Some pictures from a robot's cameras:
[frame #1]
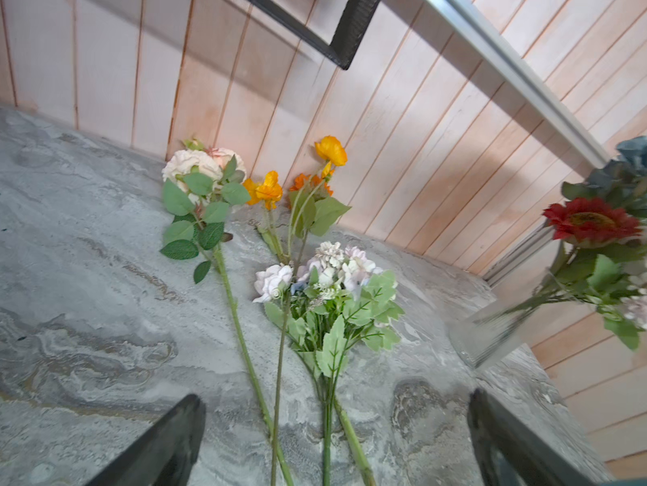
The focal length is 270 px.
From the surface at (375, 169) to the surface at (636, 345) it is 44 cm.
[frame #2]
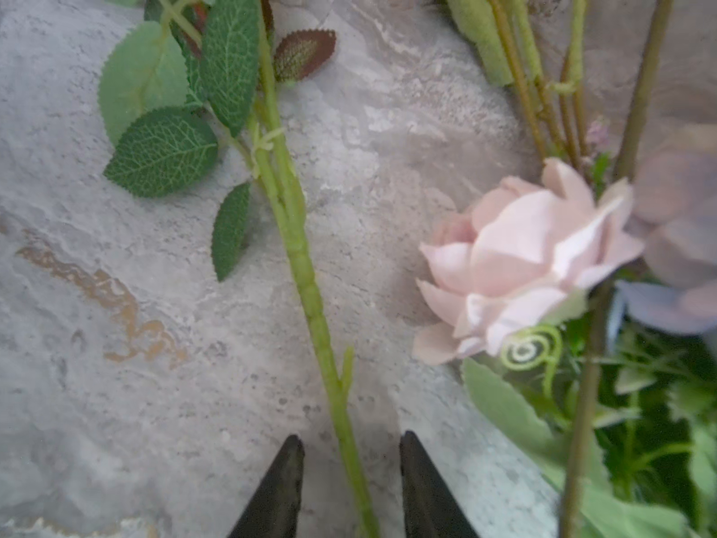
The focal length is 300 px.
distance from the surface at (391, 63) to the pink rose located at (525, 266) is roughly 10 cm
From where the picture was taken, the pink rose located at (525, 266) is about 7 cm away.
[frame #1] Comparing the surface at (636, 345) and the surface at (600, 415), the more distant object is the surface at (600, 415).
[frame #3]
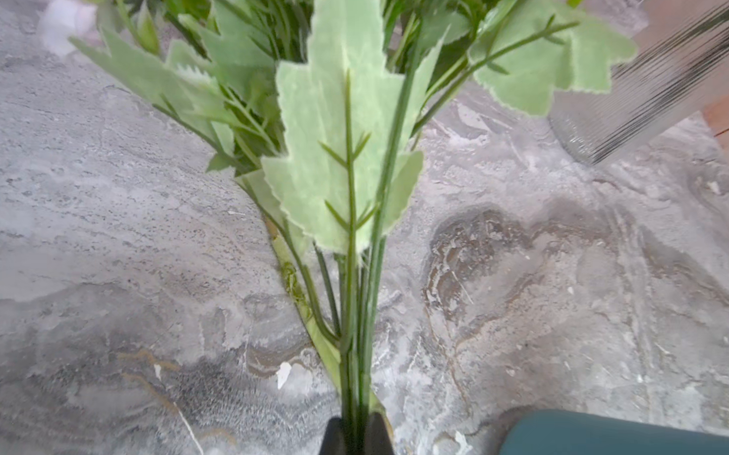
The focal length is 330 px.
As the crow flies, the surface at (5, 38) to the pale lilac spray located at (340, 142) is 24 cm.
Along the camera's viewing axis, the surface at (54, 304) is 15 cm out.
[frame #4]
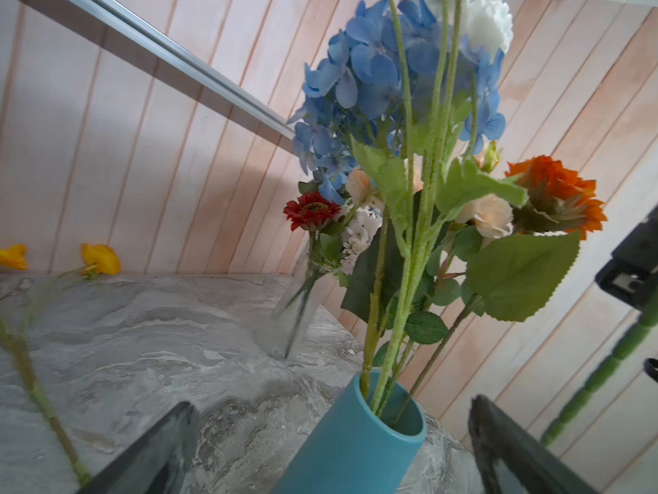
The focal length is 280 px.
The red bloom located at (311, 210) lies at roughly 43 cm from the camera.
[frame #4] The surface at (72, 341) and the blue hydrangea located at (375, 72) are 47 cm apart.
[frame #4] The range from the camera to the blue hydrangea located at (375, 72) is 18 cm.
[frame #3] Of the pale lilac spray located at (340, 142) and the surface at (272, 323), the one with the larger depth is the surface at (272, 323).
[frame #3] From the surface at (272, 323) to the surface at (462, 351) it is 13 cm.
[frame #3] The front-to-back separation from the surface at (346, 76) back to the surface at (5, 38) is 11 cm.
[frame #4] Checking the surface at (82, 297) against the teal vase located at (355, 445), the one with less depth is the teal vase located at (355, 445).
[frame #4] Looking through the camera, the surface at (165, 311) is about 50 cm away.
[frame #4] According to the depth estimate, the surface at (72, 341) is 37 cm from the camera.
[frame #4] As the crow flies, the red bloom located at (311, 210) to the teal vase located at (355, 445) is 30 cm.
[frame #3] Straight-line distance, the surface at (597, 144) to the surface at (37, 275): 43 cm.
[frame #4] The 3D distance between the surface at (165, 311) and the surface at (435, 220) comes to 50 cm.
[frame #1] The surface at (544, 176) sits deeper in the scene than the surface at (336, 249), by 25 cm.
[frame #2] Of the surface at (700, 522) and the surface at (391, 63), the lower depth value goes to the surface at (700, 522).
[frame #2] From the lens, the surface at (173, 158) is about 11 cm away.
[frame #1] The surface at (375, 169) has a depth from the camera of 56 cm.
